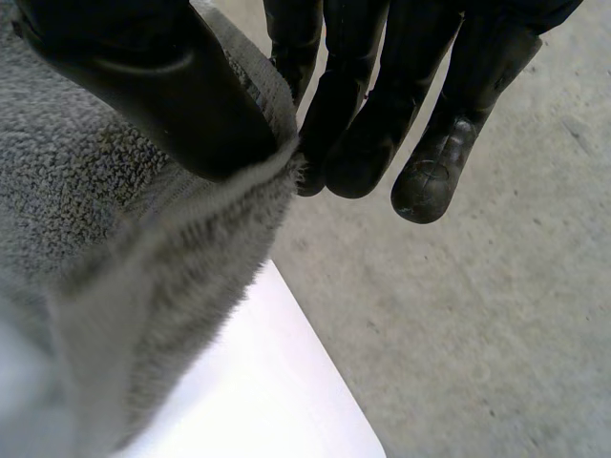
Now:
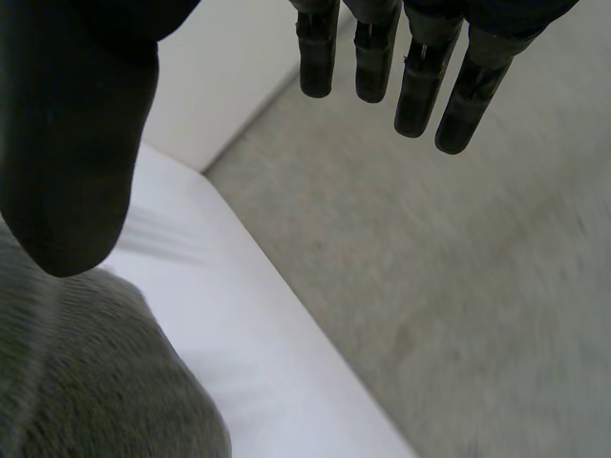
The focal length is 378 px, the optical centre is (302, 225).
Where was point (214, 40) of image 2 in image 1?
out of view
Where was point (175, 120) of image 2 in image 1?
out of view
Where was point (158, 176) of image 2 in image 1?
out of view
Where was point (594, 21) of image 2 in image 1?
out of view
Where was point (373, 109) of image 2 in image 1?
out of view
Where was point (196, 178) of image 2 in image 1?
out of view
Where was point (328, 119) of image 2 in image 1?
out of view
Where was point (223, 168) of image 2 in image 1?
out of view
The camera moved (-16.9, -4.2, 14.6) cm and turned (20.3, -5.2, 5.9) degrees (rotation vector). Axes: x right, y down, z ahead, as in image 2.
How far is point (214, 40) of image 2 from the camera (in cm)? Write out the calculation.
In image 1: out of view, so can't triangulate
Depth by eye ≈ 71.3 cm
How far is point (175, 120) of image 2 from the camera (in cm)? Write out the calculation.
In image 1: out of view, so can't triangulate
Depth by eye ≈ 78.0 cm
